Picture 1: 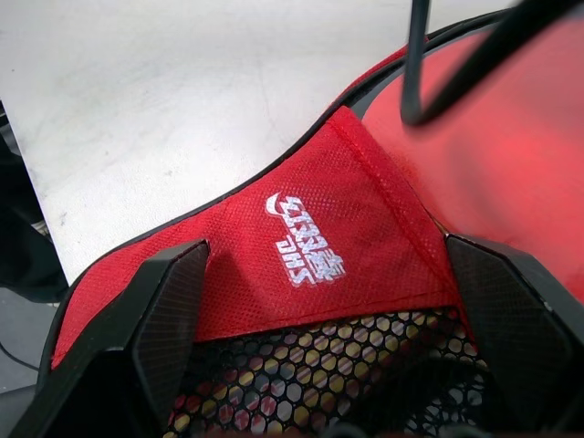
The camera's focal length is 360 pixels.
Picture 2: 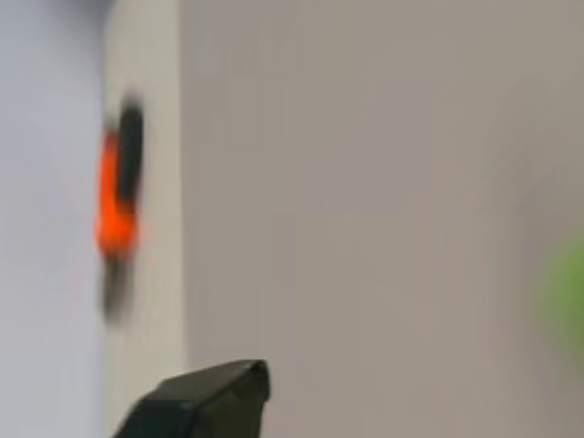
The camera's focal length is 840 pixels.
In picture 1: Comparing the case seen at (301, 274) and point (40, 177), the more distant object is point (40, 177).
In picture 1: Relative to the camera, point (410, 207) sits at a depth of 0.105 metres.
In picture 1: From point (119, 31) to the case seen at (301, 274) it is 0.198 metres.
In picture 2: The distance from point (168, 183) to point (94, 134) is 0.189 metres.
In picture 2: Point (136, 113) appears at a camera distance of 0.588 metres.
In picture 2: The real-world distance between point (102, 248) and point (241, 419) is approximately 0.513 metres.
